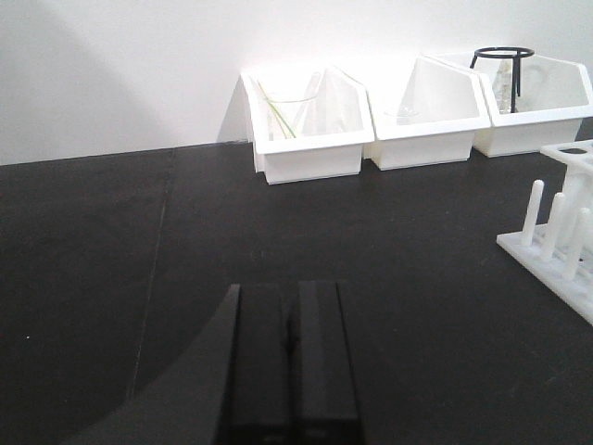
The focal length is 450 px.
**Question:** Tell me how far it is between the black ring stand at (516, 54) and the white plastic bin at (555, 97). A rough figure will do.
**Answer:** Approx. 10 cm.

